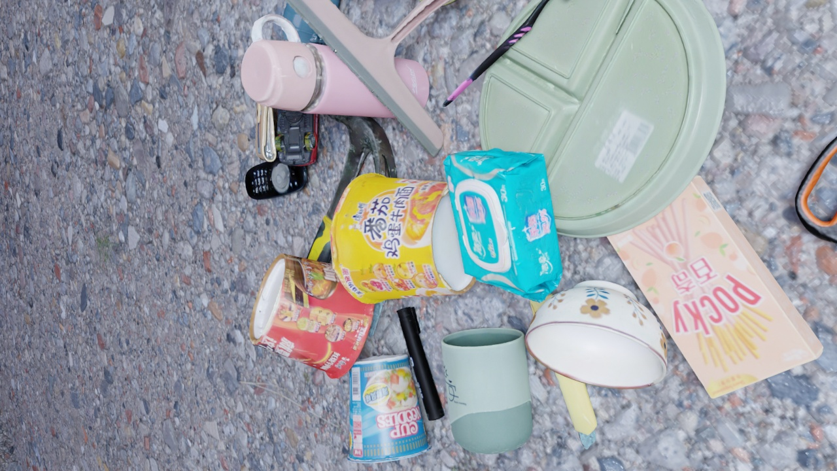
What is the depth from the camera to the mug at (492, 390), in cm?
60.6
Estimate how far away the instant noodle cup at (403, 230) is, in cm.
60.7
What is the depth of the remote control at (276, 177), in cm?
83.2
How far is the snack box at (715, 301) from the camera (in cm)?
47.1
